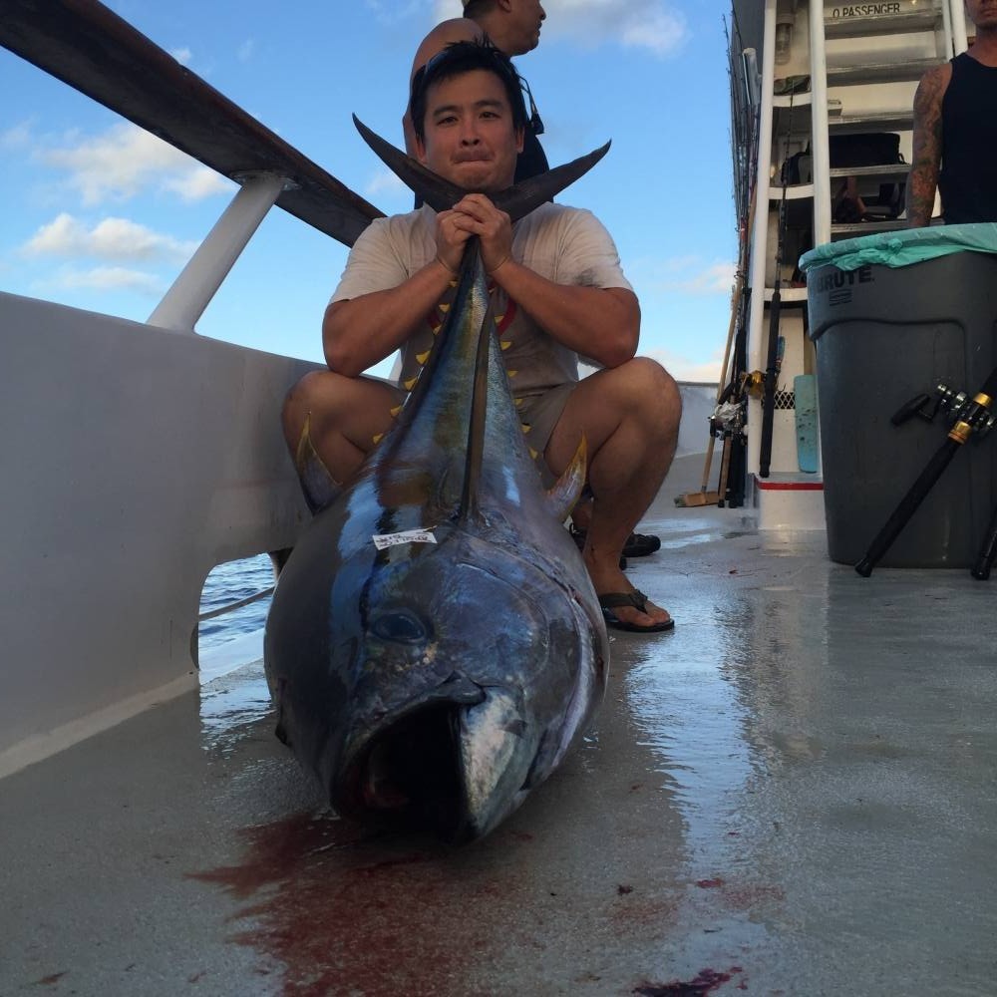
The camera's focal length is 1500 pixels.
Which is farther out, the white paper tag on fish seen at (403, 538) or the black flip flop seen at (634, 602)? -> the black flip flop
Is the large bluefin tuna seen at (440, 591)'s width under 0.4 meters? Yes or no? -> no
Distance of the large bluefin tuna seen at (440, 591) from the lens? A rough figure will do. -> 2.2 meters
